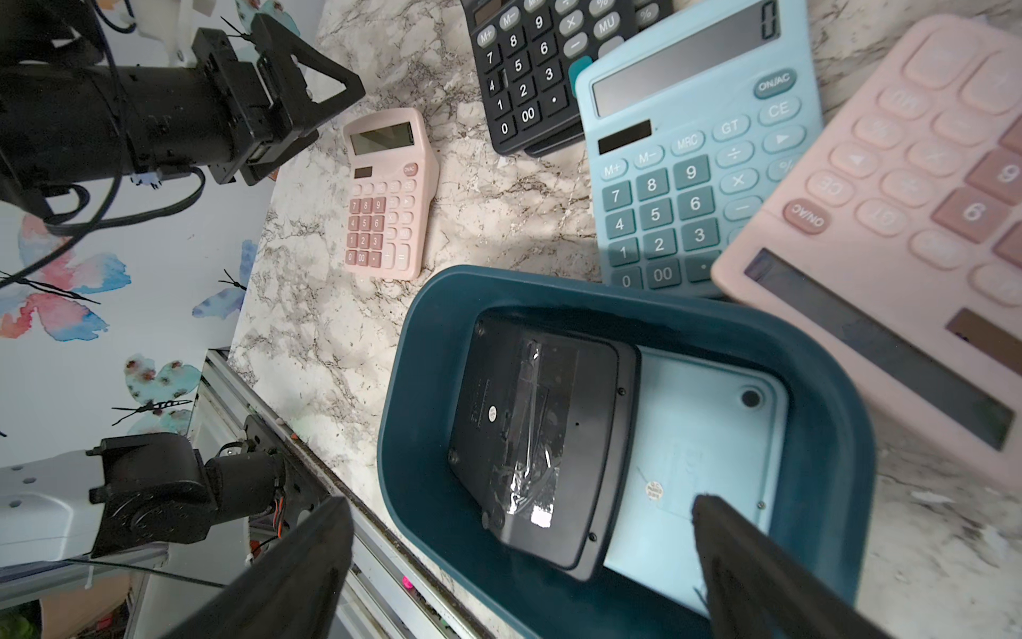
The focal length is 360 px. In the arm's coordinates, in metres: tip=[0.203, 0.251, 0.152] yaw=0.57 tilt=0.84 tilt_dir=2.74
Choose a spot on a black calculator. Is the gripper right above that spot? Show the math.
Black calculator: pixel (537, 41)
Going straight down, the gripper lands at: (621, 464)
Error right in the image: about -0.046 m
Error up in the image: about 0.260 m
Image right, in the arm's axes = (cos(yaw), sin(yaw)) = (cos(0.57), sin(0.57)) = (0.842, 0.540)
Image up, in the arm's axes = (-sin(yaw), cos(yaw)) = (-0.540, 0.842)
Move = error right * image right + error up * image up = -0.046 * (0.842, 0.540) + 0.260 * (-0.540, 0.842) = (-0.179, 0.194) m
Goal = tip + move = (0.203, 0.251) + (-0.179, 0.194) = (0.024, 0.445) m
Distance to move = sqrt((-0.179)^2 + 0.194^2) = 0.264 m
Lined up (within 0.02 m)? 0.264 >= 0.02, so no
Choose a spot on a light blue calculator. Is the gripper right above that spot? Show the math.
Light blue calculator: pixel (700, 100)
Going straight down, the gripper lands at: (621, 464)
Error right in the image: about 0.049 m
Error up in the image: about 0.182 m
Image right, in the arm's axes = (cos(yaw), sin(yaw)) = (cos(0.57), sin(0.57)) = (0.842, 0.540)
Image up, in the arm's axes = (-sin(yaw), cos(yaw)) = (-0.540, 0.842)
Move = error right * image right + error up * image up = 0.049 * (0.842, 0.540) + 0.182 * (-0.540, 0.842) = (-0.057, 0.180) m
Goal = tip + move = (0.203, 0.251) + (-0.057, 0.180) = (0.146, 0.431) m
Distance to move = sqrt((-0.057)^2 + 0.180^2) = 0.189 m
Lined up (within 0.02 m)? 0.189 >= 0.02, so no
